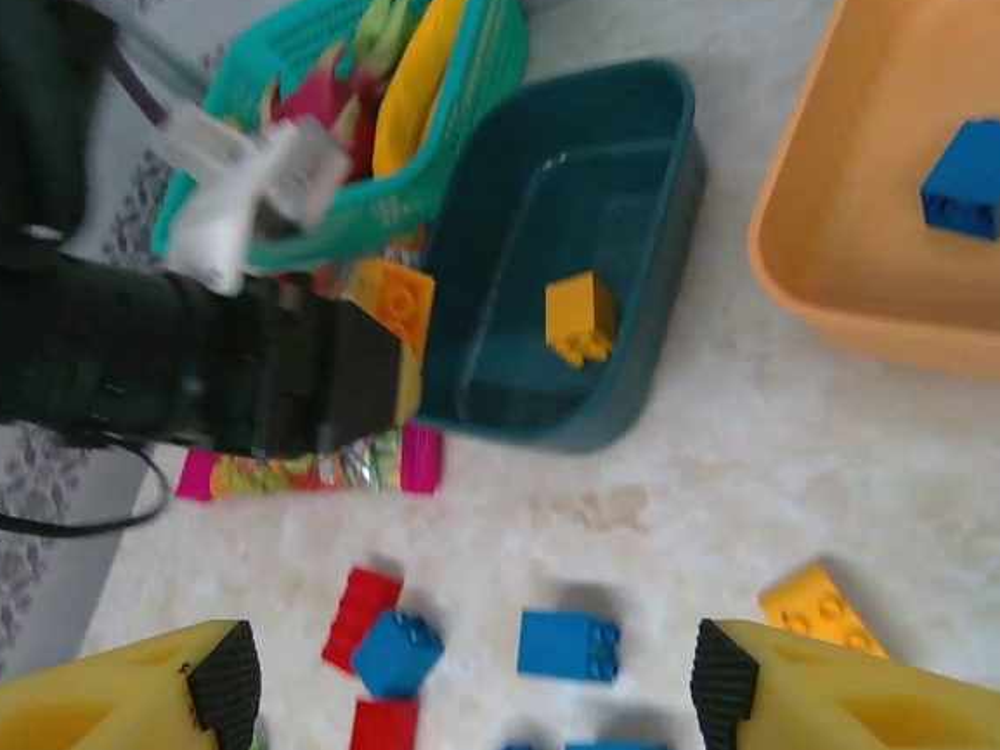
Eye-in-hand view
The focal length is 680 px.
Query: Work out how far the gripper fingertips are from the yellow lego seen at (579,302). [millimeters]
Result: Approximately 327 millimeters.
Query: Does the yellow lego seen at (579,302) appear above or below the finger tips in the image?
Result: In the image, the yellow lego seen at (579,302) is above the finger tips.
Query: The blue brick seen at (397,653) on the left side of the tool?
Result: yes
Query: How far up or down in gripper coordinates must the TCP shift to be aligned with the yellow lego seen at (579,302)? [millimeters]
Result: You'd move 52 millimeters down.
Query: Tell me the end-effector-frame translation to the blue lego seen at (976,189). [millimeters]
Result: The gripper should go 220 millimeters right, 26 millimeters up and 235 millimeters forward.
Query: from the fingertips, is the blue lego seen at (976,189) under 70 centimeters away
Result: yes
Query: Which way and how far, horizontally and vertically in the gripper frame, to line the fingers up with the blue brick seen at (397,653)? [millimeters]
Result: You'd move 43 millimeters left and 228 millimeters down.
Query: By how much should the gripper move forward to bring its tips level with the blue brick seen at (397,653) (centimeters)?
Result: About 21.7 centimeters along the axis.
